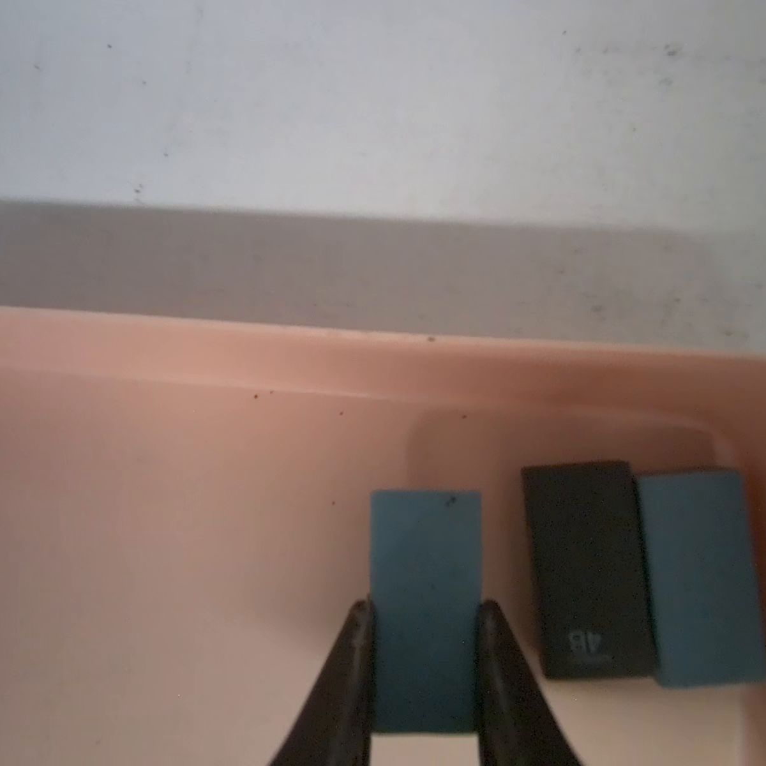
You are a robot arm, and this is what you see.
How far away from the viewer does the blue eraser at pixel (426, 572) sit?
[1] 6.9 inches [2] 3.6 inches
[2]
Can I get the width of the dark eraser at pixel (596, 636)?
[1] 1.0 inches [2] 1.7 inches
[1]
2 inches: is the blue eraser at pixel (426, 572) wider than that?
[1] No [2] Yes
[1]
